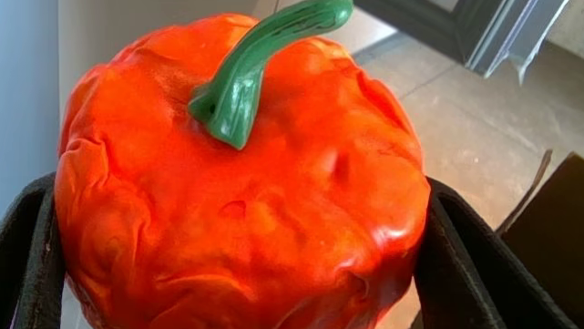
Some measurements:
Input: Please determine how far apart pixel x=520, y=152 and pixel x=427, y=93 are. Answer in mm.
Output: roughly 316 mm
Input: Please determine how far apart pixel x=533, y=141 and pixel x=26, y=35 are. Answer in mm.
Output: roughly 1501 mm
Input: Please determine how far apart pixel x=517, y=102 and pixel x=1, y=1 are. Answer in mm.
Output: roughly 1654 mm
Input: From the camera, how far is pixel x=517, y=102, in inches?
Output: Close to 77.9 in.
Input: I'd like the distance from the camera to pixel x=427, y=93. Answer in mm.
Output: 1897 mm from the camera.
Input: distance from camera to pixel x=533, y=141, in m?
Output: 1.834 m from the camera.
